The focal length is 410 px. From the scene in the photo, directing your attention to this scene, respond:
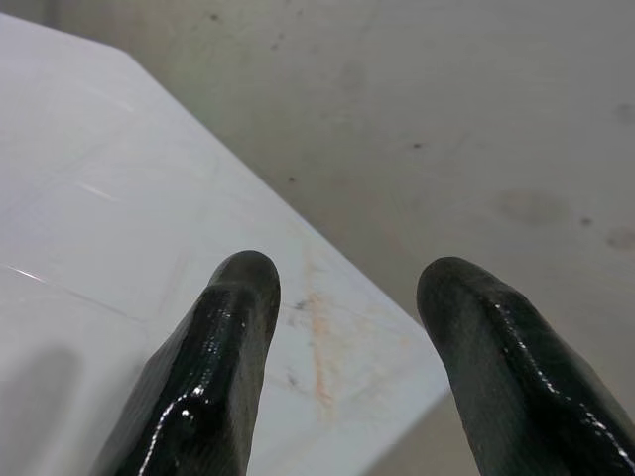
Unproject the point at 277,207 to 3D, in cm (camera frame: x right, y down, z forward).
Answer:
(-5.2, -3.3, 45.3)

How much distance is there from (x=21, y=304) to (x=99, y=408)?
0.227 ft

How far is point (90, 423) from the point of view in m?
0.158

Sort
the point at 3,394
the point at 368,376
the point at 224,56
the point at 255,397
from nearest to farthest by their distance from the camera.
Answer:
the point at 255,397 → the point at 3,394 → the point at 368,376 → the point at 224,56

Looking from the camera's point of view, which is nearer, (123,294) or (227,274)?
(227,274)

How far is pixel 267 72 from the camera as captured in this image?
0.812m

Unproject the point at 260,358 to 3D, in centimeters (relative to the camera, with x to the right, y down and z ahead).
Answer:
(-1.2, 2.3, 7.8)

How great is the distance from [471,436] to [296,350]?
19.4cm

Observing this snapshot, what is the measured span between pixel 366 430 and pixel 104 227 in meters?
0.211

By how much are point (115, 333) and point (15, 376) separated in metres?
0.043

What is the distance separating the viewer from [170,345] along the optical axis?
65 mm

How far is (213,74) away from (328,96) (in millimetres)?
270

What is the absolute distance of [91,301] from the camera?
20.9 cm

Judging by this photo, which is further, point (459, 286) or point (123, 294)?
point (123, 294)

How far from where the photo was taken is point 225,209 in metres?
0.375

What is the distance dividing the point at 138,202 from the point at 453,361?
0.930 ft

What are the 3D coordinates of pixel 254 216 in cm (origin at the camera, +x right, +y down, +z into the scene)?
(-6.8, -2.0, 39.8)

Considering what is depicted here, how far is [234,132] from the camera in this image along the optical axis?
855 mm

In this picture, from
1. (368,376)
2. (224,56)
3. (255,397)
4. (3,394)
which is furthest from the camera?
(224,56)

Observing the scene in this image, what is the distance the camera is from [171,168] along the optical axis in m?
0.386

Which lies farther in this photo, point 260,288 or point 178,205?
point 178,205

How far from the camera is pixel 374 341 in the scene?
1.099ft

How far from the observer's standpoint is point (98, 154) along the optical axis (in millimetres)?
350
